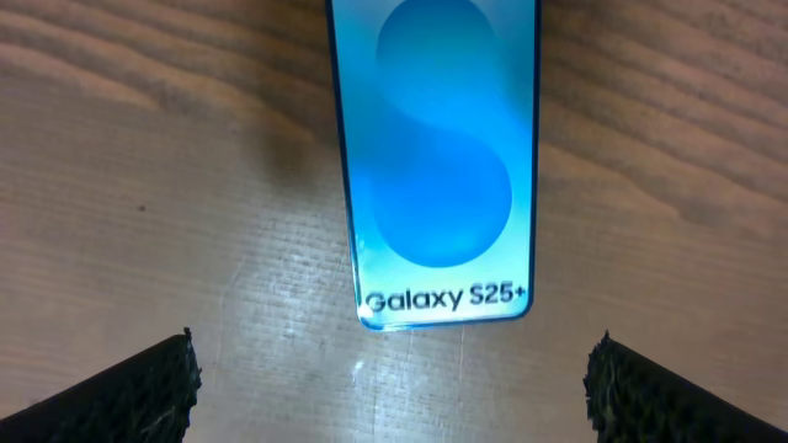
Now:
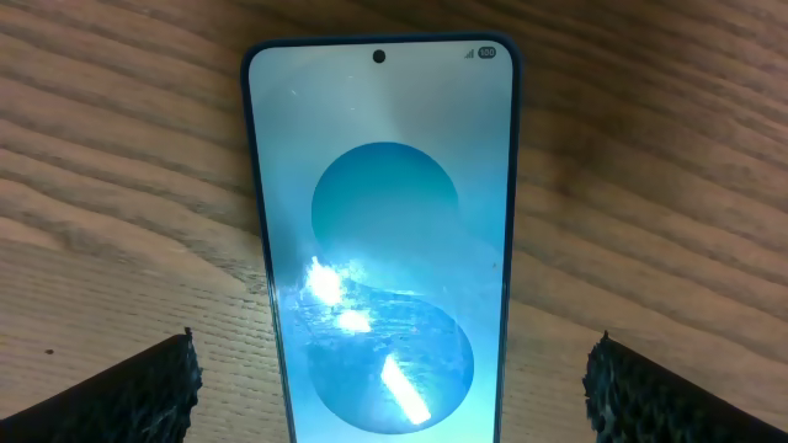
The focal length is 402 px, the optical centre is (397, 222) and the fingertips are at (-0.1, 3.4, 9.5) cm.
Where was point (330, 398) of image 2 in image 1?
[391, 234]
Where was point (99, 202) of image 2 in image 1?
[191, 62]
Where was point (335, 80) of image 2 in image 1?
out of view
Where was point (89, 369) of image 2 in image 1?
[175, 224]
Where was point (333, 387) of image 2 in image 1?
[392, 221]
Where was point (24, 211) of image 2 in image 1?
[126, 72]
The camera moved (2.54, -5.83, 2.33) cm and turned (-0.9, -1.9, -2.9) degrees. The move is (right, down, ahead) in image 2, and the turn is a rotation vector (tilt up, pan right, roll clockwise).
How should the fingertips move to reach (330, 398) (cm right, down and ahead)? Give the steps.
In image 1: (391, 234)
Lens distortion: small
Corrected for the turn = (391, 234) rotated by (0.9, 1.9, 2.9) degrees = (404, 228)
Parallax in y = 228 − 398 = -170 px
Pixels from centre = 228 − 222 = 6 px
Depth = (focal length × move down − pixels from centre × move ahead) / parallax = (402 × (-5.83) − 6 × 2.33) / (-170) = (-2343.66 − 13.98) / (-170) = -2357.64 / (-170) = 13.9 cm
Right of the camera = (x − centre x) × depth / focal length = (330 − 397) × 13.9 / 402 = -2.3 cm
Down from the camera = (y − centre y) × depth / focal length = (398 − 222) × 13.9 / 402 = 6.1 cm
Offset = (right, down, depth) − fingertips = (-2.3, 6.1, 13.9) − (-0.1, 3.4, 9.5) = (-2.2, 2.7, 4.4) cm
Between the fingers? no
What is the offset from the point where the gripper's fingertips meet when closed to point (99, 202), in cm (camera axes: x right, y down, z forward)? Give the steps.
In image 1: (191, 62)
Lens distortion: small
Corrected for the turn = (191, 62) rotated by (0.9, 1.9, 2.9) degrees = (215, 47)
Parallax in y = 47 − 202 = -155 px
Pixels from centre = 47 − 222 = -175 px
Depth = (focal length × move down − pixels from centre × move ahead) / parallax = (402 × (-5.83) − (-175) × 2.33) / (-155) = (-2343.66 − (-407.75)) / (-155) = -1935.91 / (-155) = 12.5 cm
Right of the camera = (x − centre x) × depth / focal length = (99 − 397) × 12.5 / 402 = -9.3 cm
Down from the camera = (y − centre y) × depth / focal length = (202 − 222) × 12.5 / 402 = -0.6 cm
Offset = (right, down, depth) − fingertips = (-9.3, -0.6, 12.5) − (-0.1, 3.4, 9.5) = (-9.2, -4.0, 3.0) cm
Between the fingers? no
